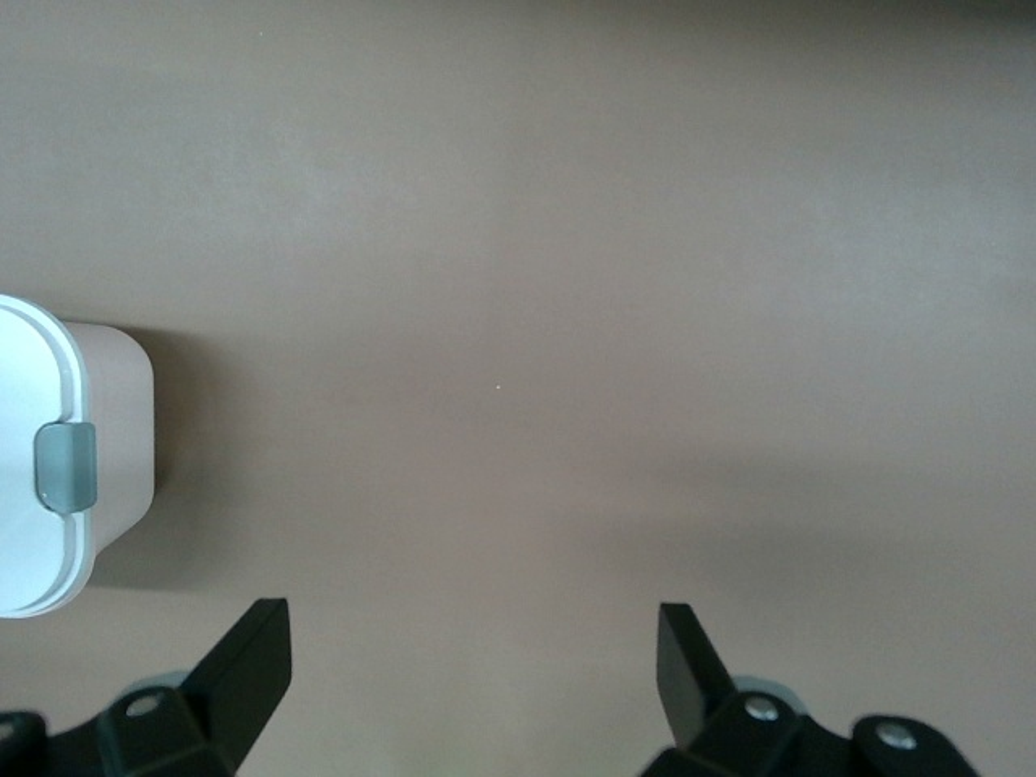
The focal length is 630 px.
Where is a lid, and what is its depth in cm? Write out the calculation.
Location: (49, 445)
Endpoints: (48, 314), (48, 609)
Span in pixels = 609 - 314 = 295 px
True span ~ 22.3 cm
Depth = focal length * true span / span in pixels = 630 * 22.3 / 295 = 47.6 cm
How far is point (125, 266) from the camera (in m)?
0.573
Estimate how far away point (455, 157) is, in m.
0.561
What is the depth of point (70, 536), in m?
0.467
